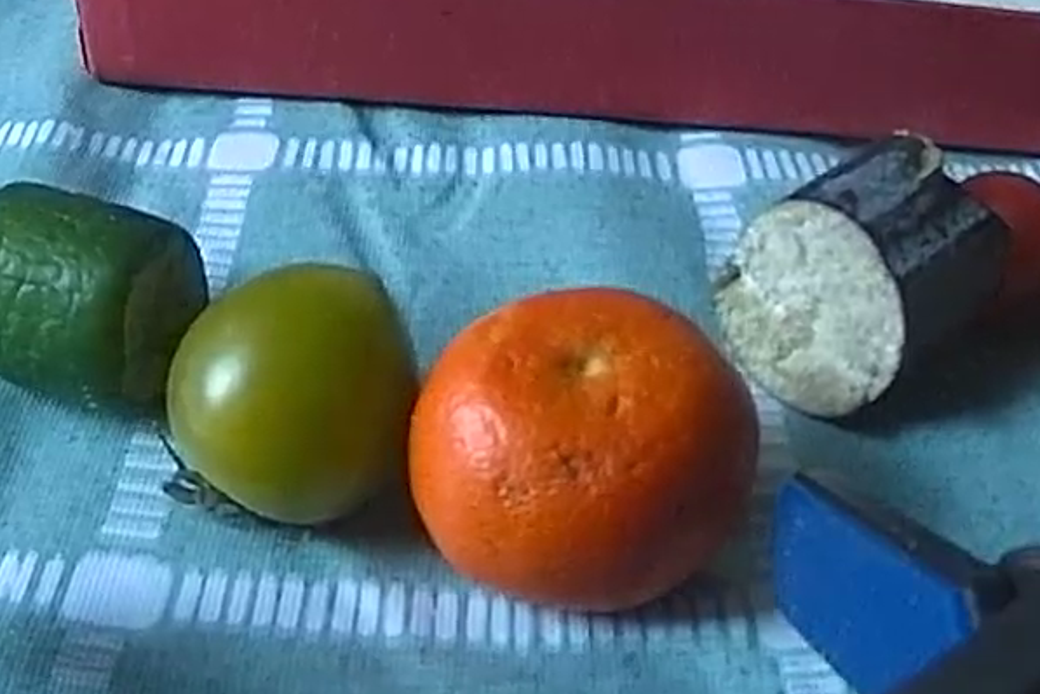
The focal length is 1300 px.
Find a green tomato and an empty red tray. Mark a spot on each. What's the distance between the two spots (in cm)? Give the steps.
Green tomato: at (291, 393), depth ≈ 16.2 cm
Empty red tray: at (732, 63), depth ≈ 24.0 cm
Gap in the image plane ≈ 9.4 cm
Depth gap = 24.0 - 16.2 = 7.8 cm
Total distance = sqrt(gap in the image plane^2 + depth gap^2) = sqrt(9.4^2 + 7.8^2) = 12.2 cm
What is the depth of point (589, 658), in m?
0.15
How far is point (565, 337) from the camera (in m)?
0.16
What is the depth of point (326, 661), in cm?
15.3
